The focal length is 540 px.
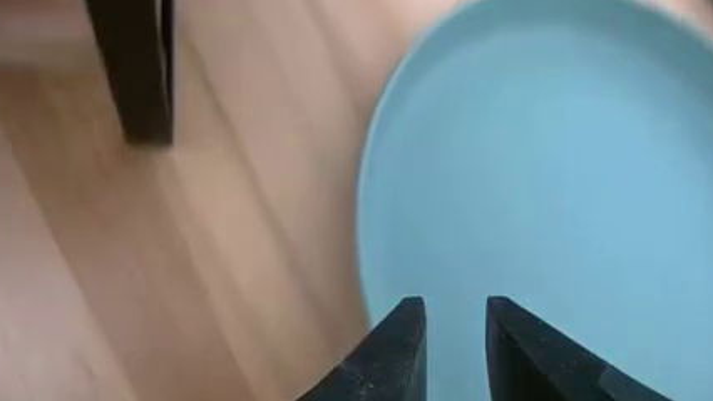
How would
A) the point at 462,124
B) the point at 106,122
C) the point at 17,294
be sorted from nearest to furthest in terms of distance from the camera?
the point at 17,294 < the point at 106,122 < the point at 462,124

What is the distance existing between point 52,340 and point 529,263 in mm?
133

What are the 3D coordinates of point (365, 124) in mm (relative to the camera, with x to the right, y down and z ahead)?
(3, -24, 176)

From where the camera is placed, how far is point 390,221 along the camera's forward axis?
0.16 meters

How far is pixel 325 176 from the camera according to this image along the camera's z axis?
166mm

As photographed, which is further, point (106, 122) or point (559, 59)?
point (559, 59)

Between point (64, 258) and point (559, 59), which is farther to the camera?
point (559, 59)

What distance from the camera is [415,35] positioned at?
194mm

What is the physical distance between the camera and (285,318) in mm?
148

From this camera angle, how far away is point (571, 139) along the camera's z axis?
19.1 centimetres

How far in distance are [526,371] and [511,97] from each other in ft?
0.42

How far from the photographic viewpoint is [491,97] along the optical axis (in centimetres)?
18.6

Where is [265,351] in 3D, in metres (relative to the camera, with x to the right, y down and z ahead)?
(-0.024, 0.040, 0.143)

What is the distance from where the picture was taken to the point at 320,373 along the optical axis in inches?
5.73

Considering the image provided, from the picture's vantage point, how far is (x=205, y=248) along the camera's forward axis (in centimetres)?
14.9

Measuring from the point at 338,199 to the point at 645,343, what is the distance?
4.48 inches

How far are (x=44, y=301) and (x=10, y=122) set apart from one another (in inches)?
1.86

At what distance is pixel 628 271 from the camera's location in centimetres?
18.0

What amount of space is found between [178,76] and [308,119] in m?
0.04

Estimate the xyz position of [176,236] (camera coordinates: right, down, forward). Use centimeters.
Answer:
(-4.7, 1.0, 14.7)

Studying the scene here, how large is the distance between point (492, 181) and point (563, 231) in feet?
0.10

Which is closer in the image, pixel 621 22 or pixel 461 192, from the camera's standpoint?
pixel 461 192

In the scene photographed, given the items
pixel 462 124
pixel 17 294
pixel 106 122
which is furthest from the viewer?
pixel 462 124
